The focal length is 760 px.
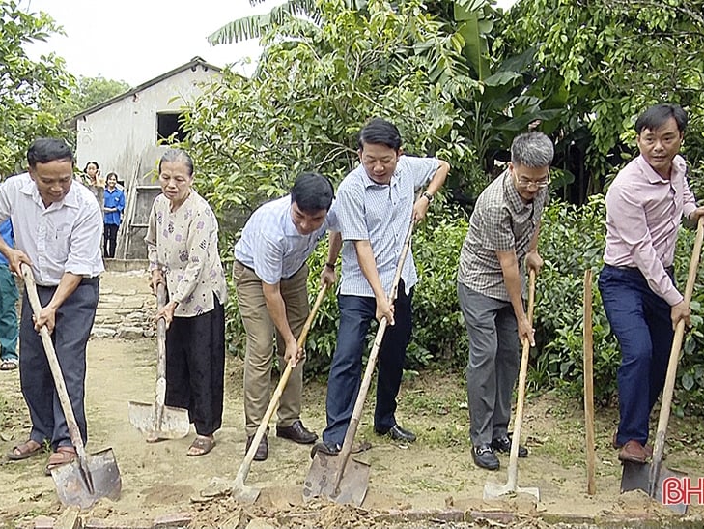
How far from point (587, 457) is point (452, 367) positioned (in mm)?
1975

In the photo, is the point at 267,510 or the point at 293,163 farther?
the point at 293,163

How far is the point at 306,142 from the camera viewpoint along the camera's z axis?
6520mm

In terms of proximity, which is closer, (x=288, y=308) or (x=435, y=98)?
(x=288, y=308)

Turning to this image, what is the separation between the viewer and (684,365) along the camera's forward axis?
4430 millimetres

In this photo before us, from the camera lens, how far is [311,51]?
252 inches

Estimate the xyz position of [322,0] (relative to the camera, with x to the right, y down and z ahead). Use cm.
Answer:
(-26, -228, 660)

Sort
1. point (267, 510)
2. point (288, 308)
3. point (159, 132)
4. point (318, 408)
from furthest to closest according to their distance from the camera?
point (159, 132), point (318, 408), point (288, 308), point (267, 510)

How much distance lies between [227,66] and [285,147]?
103 cm

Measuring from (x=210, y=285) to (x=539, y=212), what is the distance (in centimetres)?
184

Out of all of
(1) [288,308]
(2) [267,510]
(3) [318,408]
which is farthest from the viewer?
(3) [318,408]

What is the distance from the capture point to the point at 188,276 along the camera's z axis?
417 centimetres

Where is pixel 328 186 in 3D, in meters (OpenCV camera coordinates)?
(-0.11, -0.37, 3.64)

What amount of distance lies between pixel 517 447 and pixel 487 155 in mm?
7627

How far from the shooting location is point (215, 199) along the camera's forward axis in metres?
6.32

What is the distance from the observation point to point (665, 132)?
11.5 ft

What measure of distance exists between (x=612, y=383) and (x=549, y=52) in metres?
5.06

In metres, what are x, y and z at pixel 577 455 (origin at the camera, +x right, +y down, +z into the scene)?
(1.25, 1.05, 4.21)

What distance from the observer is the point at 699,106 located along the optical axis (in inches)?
199

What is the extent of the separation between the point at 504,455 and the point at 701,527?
1.19 m

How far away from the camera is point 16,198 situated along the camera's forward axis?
3953mm

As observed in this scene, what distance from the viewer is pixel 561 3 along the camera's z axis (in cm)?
658

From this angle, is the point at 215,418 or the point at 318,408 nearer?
the point at 215,418
